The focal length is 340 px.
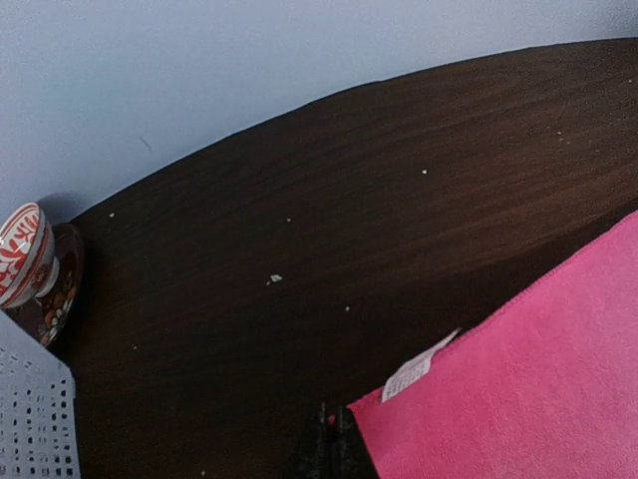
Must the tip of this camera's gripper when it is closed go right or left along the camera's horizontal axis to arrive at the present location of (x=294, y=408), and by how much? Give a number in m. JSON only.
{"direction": "left", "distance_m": 0.021}

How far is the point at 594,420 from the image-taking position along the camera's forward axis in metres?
0.123

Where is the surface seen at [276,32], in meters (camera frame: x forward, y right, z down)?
(0.253, -0.045, -0.192)

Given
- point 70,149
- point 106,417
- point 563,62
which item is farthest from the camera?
point 563,62

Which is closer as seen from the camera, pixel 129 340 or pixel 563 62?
pixel 129 340

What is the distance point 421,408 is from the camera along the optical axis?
150 mm

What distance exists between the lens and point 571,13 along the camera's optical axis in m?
0.280

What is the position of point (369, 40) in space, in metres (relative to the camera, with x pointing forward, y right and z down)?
(0.282, 0.041, -0.203)

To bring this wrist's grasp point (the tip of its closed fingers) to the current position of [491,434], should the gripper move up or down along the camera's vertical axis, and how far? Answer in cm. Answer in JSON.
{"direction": "down", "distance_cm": 4.0}

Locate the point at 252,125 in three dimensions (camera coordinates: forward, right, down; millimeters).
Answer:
(326, -78, -129)

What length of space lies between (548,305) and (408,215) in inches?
4.52

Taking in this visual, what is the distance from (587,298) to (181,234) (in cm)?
30.2

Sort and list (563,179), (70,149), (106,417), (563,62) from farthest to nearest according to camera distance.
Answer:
(563,62), (70,149), (563,179), (106,417)

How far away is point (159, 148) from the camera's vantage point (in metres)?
0.308

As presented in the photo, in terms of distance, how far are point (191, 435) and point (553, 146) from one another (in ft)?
1.188

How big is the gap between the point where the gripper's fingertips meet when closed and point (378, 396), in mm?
76

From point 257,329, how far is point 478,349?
13.8 cm

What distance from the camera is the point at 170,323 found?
0.229m

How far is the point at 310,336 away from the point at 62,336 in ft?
0.807

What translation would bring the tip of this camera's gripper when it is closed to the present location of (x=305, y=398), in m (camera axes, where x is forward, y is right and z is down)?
(0.093, -0.014, 0.036)

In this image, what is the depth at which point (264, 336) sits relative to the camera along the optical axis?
21.0cm

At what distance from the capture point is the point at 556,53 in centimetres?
30.7

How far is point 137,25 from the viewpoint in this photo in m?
0.203

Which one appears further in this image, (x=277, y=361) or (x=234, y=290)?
(x=234, y=290)

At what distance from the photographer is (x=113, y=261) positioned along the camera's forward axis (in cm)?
27.2

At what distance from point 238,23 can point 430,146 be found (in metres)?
0.195

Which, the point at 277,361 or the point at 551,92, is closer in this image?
the point at 277,361
